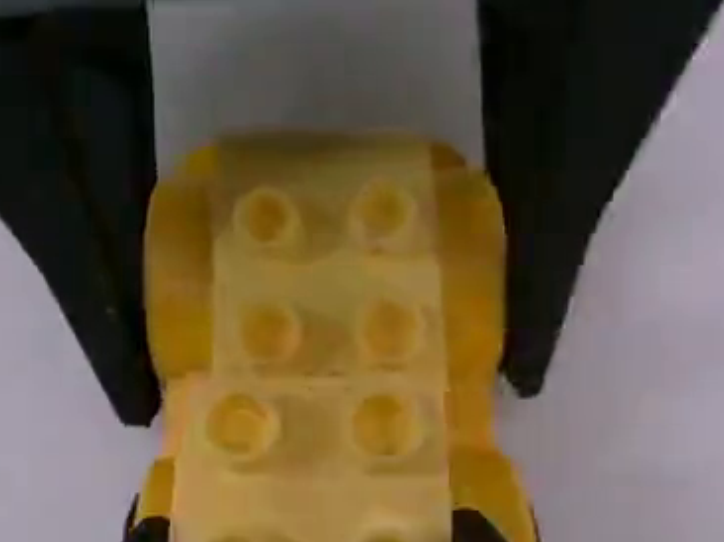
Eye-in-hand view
does the spot at column 222, row 323 sit further than 5 cm away from the lens
Reply YES or NO.
Answer: YES.
Of the spot at column 685, row 430 and the spot at column 426, row 275, which sits deeper in the scene?
Answer: spot at column 685, row 430
which of the spot at column 715, row 74 and the spot at column 633, row 497 does the camera see from farther away
Answer: spot at column 715, row 74
How much is the distance from the spot at column 426, row 275 to the spot at column 685, row 430? (in cm)
Answer: 7.2
